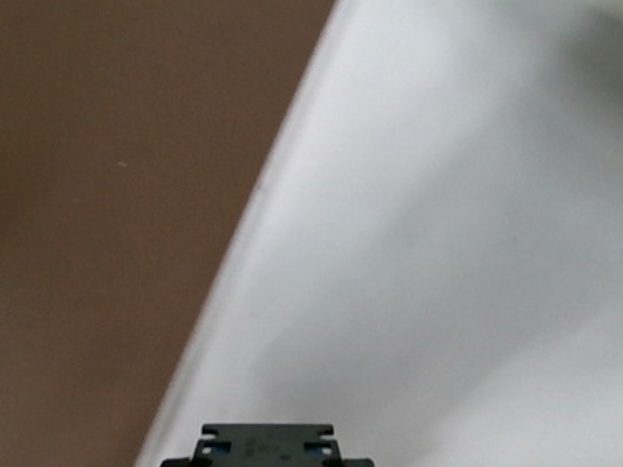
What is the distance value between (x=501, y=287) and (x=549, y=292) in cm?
1.5

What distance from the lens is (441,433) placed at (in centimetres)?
19.1

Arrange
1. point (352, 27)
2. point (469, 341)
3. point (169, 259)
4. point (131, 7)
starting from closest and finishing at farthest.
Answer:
point (352, 27) < point (469, 341) < point (131, 7) < point (169, 259)

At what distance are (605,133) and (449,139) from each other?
44 mm

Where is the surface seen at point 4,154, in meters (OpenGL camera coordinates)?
(-0.174, 0.044, -0.362)

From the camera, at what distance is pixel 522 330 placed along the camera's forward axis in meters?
0.186

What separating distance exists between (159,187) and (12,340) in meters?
0.130

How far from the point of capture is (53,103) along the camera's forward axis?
359 mm

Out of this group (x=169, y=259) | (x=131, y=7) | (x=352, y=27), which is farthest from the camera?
(x=169, y=259)

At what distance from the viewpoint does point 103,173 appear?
36.8 centimetres

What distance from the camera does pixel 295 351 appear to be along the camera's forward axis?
18.1cm

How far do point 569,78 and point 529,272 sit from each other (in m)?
0.054

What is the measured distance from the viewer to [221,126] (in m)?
0.369

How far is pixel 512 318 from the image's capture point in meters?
0.185

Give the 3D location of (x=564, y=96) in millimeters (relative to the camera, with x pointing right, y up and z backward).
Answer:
(68, 37, -174)

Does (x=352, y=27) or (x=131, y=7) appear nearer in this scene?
(x=352, y=27)

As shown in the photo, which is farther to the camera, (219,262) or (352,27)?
(219,262)

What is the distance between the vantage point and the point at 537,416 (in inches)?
7.54

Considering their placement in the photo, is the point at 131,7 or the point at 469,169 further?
the point at 131,7

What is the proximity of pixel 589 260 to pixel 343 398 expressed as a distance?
0.081m

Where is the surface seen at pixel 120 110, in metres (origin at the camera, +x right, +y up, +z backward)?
(-0.108, 0.069, -0.363)

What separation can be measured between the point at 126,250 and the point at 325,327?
0.228 m

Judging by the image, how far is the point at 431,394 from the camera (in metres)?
0.188
